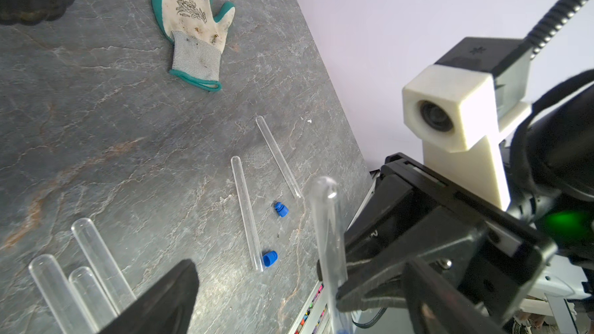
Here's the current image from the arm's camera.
What is the distance that the fingertips are from the blue stopper @ (x=269, y=258) in centimeters? Reply in plain English. Roughly 23.3 centimetres.
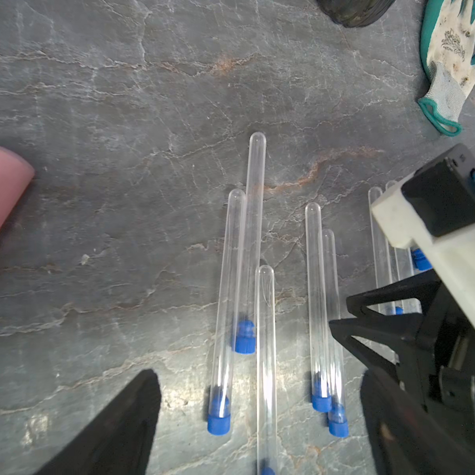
What is the distance that the fingertips are from the blue stopper @ (x=245, y=332) in centimeters? Reply in plain English. Roughly 10.3 centimetres.
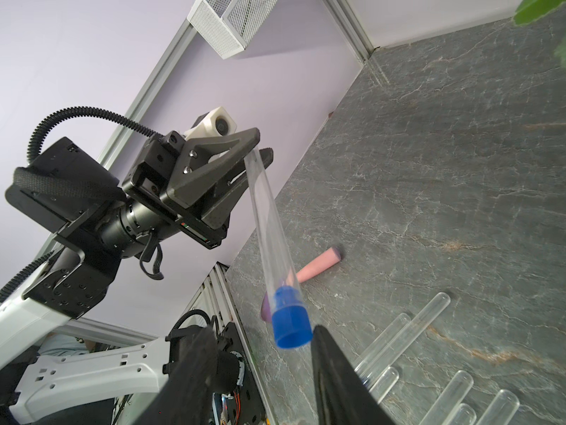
What is the distance that the fingertips are from the blue stopper @ (x=292, y=326) in centimeters? Reply in plain English. Roughly 1.6 centimetres.
